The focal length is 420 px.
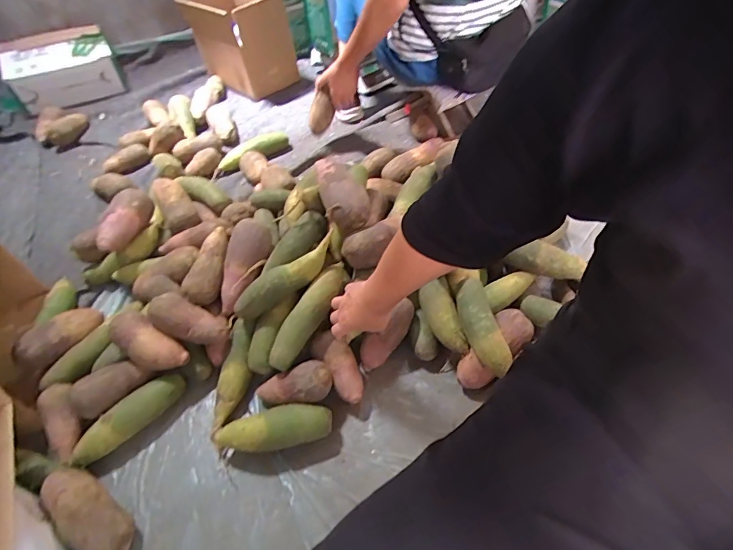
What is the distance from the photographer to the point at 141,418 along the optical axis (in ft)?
2.292

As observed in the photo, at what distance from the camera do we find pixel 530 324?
732 millimetres

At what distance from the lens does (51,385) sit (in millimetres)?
733

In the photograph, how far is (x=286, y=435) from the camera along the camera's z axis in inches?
25.30

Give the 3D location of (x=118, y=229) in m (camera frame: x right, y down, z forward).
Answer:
(-0.523, -0.096, 0.878)

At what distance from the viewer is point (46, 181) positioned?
124.5 centimetres

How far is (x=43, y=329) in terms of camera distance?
2.532 feet

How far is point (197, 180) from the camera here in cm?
100.5

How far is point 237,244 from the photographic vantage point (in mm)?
779

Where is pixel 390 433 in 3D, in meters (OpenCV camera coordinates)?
(0.039, 0.259, 0.683)

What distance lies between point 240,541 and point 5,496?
0.309 m

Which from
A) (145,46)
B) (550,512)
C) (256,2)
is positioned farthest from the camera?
(145,46)

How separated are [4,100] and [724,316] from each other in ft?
7.142

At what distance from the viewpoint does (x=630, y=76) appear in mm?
176

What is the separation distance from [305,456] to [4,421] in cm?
42.5

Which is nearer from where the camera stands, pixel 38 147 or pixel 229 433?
pixel 229 433

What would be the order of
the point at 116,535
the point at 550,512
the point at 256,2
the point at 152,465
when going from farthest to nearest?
the point at 256,2 → the point at 152,465 → the point at 116,535 → the point at 550,512

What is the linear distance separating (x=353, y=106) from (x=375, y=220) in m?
0.642

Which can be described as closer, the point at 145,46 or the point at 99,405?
the point at 99,405

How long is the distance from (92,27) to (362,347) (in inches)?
75.36

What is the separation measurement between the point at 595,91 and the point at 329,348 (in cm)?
59.8

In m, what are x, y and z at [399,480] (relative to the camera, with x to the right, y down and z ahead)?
(0.022, 0.142, 0.288)
